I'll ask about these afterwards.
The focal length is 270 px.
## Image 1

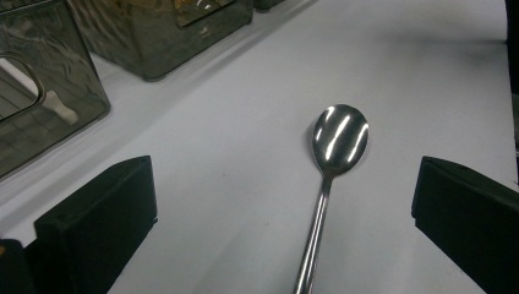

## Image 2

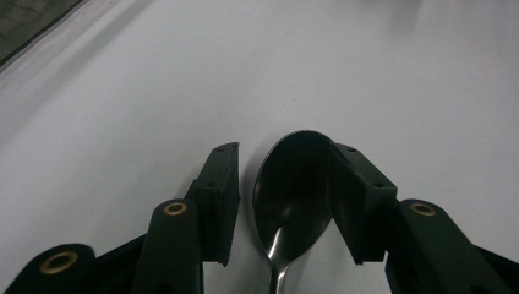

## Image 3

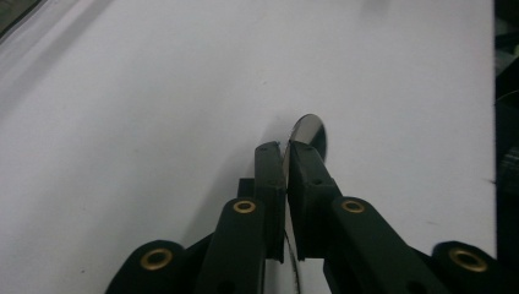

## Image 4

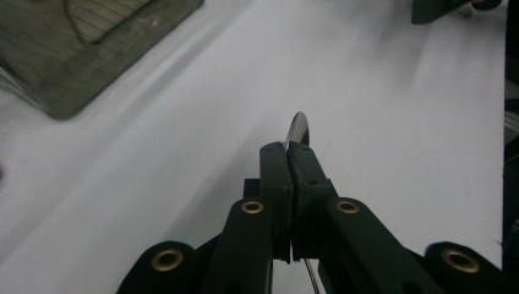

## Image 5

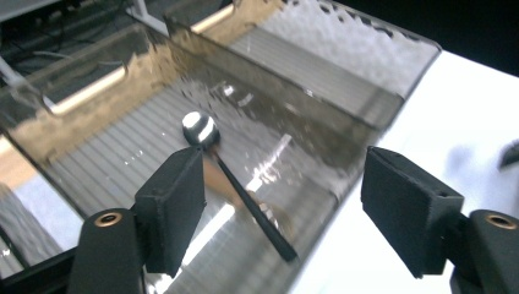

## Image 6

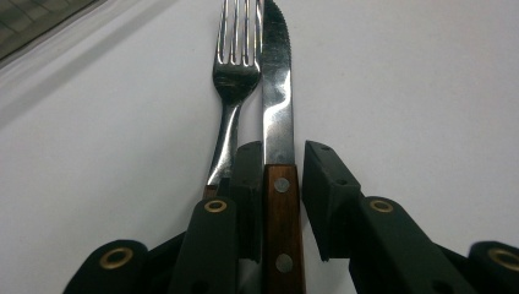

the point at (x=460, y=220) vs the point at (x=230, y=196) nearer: point at (x=230, y=196)
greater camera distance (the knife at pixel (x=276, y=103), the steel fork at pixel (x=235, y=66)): steel fork
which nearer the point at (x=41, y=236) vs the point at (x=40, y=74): point at (x=41, y=236)
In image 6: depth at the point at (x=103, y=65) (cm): 13.4
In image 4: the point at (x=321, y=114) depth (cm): 18.7
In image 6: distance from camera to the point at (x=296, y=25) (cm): 15.0
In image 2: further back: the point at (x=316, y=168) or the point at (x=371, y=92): point at (x=371, y=92)
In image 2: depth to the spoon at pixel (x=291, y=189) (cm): 9.0
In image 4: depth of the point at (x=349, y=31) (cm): 23.5
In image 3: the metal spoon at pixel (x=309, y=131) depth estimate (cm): 11.4
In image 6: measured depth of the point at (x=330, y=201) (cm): 7.3
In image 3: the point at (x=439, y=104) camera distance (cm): 14.9
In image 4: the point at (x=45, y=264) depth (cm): 12.2
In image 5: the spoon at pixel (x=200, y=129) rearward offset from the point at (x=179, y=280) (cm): 6.3
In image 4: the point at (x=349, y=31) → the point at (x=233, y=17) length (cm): 10.3
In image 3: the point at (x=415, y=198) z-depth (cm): 12.6
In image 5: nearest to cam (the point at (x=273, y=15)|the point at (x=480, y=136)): point at (x=480, y=136)
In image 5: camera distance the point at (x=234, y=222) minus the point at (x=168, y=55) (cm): -4.6
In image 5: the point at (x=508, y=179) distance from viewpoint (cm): 26.9
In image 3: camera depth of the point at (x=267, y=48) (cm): 15.2
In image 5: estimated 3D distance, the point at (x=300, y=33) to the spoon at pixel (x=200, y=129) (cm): 20.8
